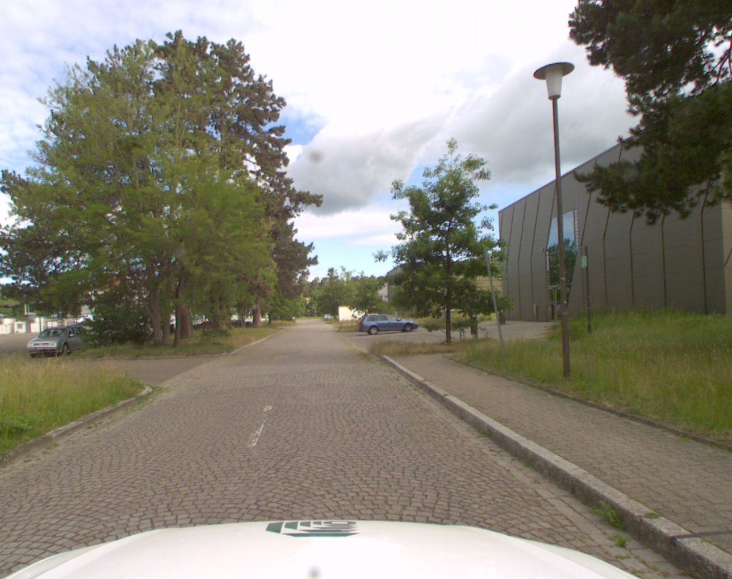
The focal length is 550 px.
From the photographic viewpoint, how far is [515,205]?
48.6m

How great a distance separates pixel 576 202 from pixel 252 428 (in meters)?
34.8

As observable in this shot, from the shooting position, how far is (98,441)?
7006 mm

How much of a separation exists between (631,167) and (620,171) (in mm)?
1409

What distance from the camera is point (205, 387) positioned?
12.3 m

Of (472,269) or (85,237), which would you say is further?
(85,237)

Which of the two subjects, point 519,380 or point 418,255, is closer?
point 519,380

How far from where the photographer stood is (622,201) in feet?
46.8

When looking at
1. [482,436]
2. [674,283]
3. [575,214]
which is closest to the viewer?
[482,436]

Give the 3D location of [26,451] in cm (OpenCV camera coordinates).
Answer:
(-445, 209, 666)

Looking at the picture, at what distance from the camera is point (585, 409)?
7754 mm

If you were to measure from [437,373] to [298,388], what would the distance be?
11.4 feet

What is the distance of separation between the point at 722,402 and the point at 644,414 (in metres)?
0.83

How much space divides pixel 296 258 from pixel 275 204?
21.8 metres

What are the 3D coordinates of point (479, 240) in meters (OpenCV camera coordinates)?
(4.24, -1.85, 22.02)

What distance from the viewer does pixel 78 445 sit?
23.0 feet

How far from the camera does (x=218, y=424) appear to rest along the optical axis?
25.3 feet

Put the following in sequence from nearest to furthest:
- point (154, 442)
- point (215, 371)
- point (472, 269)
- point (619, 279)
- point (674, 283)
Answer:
point (154, 442), point (215, 371), point (472, 269), point (674, 283), point (619, 279)

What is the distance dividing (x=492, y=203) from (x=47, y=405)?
1702cm

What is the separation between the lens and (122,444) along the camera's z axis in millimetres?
6784

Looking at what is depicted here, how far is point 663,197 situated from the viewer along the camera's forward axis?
1340cm

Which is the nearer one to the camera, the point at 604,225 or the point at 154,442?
the point at 154,442

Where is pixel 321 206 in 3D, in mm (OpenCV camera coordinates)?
(-3261, -5527, 37491)
